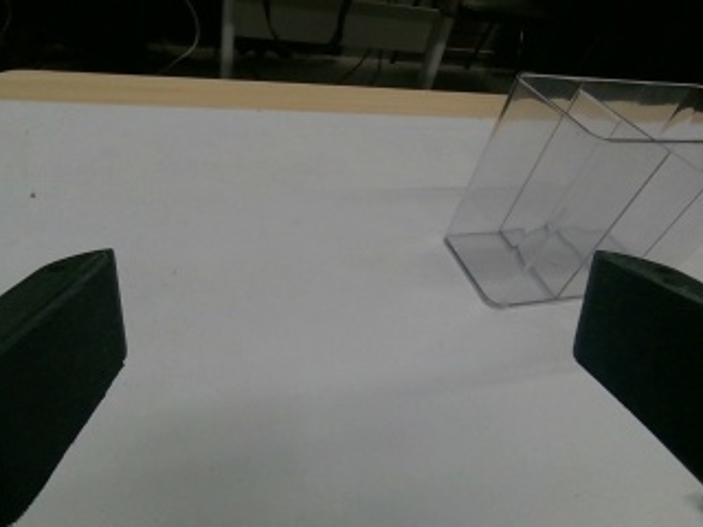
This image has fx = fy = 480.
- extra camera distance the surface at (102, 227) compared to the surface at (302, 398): 4.7 cm
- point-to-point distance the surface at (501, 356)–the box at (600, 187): 9.6 cm
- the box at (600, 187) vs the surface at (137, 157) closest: the box at (600, 187)
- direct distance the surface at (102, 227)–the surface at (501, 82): 241.4 cm
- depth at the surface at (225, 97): 41.6 cm
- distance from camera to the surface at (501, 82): 233.8 cm
